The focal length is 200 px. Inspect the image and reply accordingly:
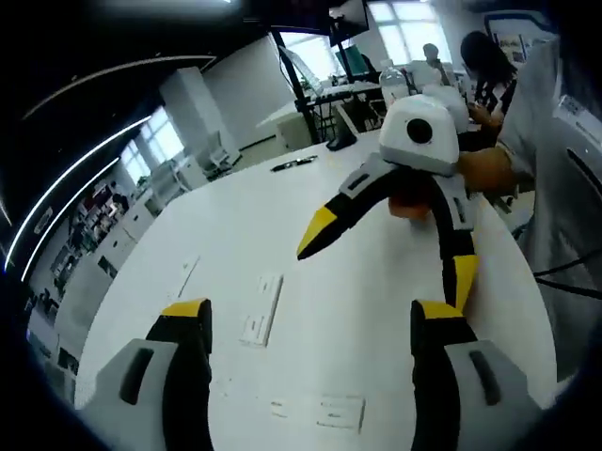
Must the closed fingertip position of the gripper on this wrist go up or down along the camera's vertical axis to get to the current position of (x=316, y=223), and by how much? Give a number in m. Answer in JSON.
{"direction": "up", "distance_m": 0.049}

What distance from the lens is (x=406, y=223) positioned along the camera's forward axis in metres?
0.278

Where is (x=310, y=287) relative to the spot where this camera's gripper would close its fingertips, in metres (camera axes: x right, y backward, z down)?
(0.006, -0.131, 0.039)

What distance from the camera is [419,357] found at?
6.3 centimetres

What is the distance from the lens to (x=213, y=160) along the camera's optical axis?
2970 mm

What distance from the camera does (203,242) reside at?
453 millimetres

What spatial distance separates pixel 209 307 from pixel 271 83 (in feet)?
16.012

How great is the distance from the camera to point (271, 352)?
0.197 metres

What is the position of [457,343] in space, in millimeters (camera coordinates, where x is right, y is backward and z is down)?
(63, -54, 52)

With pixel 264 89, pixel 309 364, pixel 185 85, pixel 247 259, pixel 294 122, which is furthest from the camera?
pixel 264 89

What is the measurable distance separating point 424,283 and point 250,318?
0.746ft

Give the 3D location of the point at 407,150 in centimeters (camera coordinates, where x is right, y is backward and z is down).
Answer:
(9.1, -15.8, -6.4)

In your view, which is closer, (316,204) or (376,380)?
(376,380)

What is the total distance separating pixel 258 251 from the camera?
0.352 m

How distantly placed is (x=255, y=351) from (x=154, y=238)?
740mm

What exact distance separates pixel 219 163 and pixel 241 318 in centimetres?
339.8

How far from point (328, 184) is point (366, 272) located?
0.830ft

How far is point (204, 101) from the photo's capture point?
3455mm

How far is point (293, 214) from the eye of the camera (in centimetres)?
40.2

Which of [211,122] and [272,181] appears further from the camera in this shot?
[211,122]

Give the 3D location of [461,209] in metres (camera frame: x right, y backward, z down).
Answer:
(0.124, -0.127, -0.010)

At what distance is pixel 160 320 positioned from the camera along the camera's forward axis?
71 millimetres

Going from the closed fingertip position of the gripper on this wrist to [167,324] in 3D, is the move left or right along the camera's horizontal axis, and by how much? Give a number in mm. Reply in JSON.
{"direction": "left", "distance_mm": 66}

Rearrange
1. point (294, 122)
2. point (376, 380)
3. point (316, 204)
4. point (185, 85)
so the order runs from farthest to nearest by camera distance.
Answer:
point (185, 85)
point (294, 122)
point (316, 204)
point (376, 380)

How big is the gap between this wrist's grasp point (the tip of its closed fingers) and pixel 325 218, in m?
0.075

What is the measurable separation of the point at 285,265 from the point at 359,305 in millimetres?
135

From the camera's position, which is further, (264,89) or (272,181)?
(264,89)
